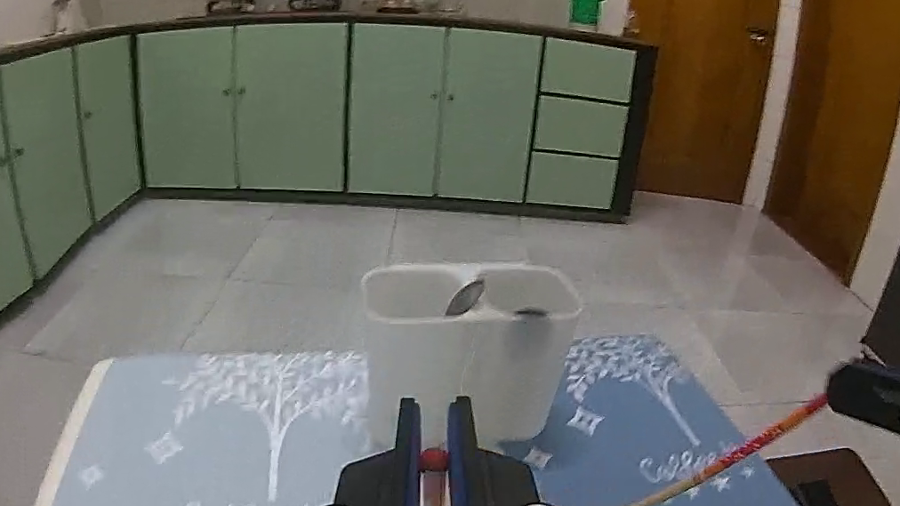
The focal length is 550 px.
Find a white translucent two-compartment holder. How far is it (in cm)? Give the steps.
Pixel: (499, 356)
Edges: (368, 357), (566, 352)
Size in the image = √((566 - 368)² + (357 - 352)²) = 198 px
Physical size ≈ 13.9 cm
Distance = focal length × physical size / size in the image = 550 × 13.9 / 198 = 38.6 cm
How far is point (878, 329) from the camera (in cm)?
130.6
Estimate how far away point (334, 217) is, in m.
2.10
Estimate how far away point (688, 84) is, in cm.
246.6
